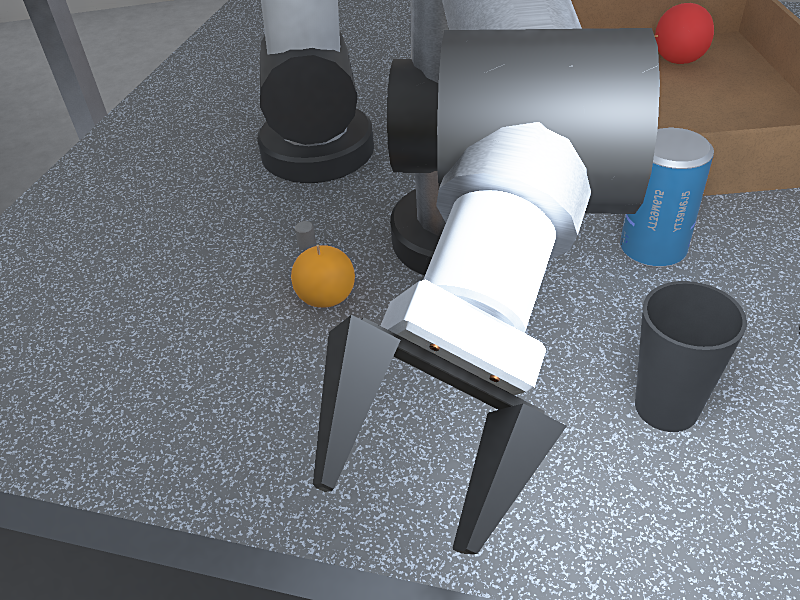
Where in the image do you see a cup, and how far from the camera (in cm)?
[680, 366], 52.5 cm

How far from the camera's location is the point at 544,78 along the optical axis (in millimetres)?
380

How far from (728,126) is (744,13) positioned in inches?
11.13

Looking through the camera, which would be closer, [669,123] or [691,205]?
[691,205]

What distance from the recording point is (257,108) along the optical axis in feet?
3.344

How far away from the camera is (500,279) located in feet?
1.170

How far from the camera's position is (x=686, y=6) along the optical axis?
38.79 inches

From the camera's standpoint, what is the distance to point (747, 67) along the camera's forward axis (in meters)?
1.015

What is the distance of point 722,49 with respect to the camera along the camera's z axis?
3.473 feet

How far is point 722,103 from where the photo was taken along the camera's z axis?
94.8 cm

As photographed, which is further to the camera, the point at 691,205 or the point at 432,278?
the point at 691,205

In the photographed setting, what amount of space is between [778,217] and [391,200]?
1.357 ft

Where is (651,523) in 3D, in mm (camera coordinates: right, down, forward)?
(181, 161, 530)

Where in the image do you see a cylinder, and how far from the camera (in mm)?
(305, 235), 767 mm

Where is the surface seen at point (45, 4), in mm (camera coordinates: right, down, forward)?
(-808, -673, 1682)

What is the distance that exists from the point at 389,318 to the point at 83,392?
404mm

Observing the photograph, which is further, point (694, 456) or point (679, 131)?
point (679, 131)

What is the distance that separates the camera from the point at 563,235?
0.395 meters

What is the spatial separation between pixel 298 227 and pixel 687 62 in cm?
61.2
